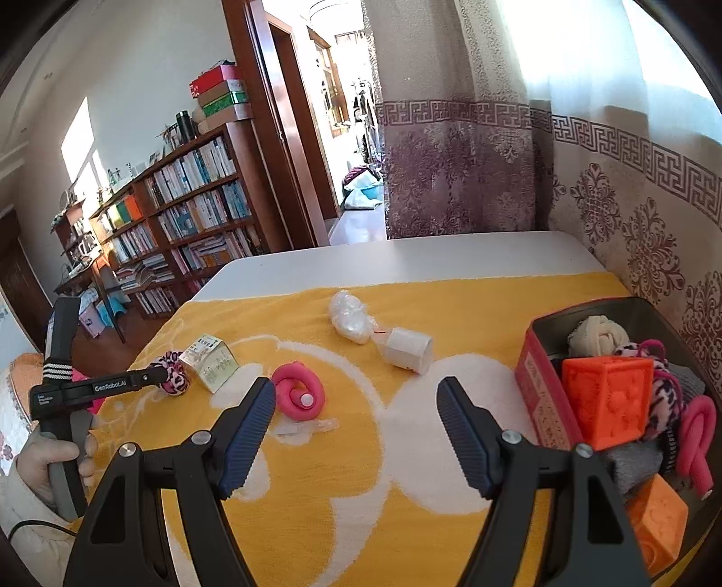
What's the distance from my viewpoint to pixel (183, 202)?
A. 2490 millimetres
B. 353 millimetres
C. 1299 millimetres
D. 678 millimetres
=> C
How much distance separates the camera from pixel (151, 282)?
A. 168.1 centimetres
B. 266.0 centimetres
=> A
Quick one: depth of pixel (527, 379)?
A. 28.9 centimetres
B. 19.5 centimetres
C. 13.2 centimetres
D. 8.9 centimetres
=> B
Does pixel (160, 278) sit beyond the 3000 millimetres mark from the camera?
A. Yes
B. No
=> B
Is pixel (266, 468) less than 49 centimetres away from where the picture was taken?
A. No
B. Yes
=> B
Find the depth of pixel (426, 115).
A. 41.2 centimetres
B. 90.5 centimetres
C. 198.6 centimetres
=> A
